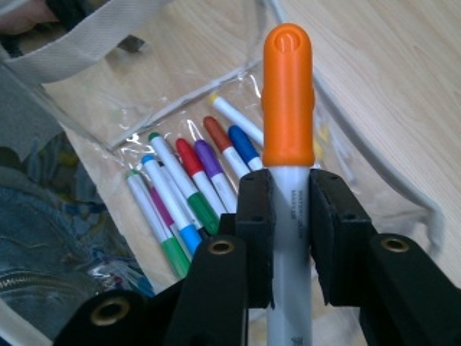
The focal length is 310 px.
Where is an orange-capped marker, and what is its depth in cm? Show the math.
Position in the image: (288, 97)
Endpoints: (288, 23), (288, 165)
Size in the image = 165 - 23 = 142 px
Physical size ~ 5.0 cm
Distance from the camera = focal length * physical size / size in the image = 310 * 5.0 / 142 = 10.9 cm
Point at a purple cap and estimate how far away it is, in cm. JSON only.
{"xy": [203, 150], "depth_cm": 34.0}
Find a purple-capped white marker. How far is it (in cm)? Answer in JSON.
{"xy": [213, 170], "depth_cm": 33.4}
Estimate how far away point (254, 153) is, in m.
0.342
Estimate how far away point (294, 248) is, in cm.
9.8
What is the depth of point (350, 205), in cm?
8.2
